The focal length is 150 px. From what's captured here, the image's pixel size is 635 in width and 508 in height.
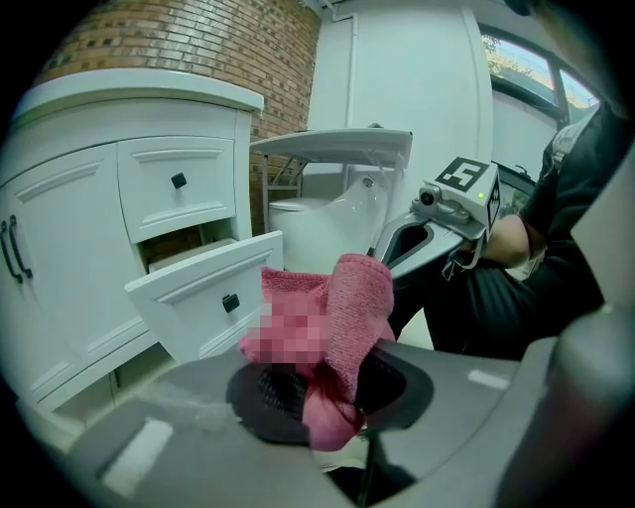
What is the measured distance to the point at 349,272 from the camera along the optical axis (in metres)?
0.08

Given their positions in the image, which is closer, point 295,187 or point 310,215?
point 310,215

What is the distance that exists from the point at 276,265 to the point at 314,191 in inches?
42.25

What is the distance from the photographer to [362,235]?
0.69m

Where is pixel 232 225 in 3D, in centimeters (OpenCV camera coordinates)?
(-28.9, -10.3, 44.4)

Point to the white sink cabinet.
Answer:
(89, 198)

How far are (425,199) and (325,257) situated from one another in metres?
0.62

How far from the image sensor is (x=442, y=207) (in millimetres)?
137

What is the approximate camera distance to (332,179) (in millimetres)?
1129

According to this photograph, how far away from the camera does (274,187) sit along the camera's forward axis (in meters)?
0.92

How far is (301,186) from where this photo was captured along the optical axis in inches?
46.52

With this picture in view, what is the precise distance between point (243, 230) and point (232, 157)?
227mm

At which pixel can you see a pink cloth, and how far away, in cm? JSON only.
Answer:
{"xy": [331, 327], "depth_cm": 6.7}

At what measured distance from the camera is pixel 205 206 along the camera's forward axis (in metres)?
0.33

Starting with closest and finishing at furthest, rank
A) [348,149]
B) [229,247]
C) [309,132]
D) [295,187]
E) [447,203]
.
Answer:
[447,203]
[229,247]
[309,132]
[348,149]
[295,187]

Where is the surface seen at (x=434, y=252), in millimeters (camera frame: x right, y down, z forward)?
(116, -5, 132)

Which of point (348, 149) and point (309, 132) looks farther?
point (348, 149)

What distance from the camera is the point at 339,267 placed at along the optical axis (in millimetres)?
86

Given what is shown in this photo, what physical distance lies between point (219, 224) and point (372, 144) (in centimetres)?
67.0
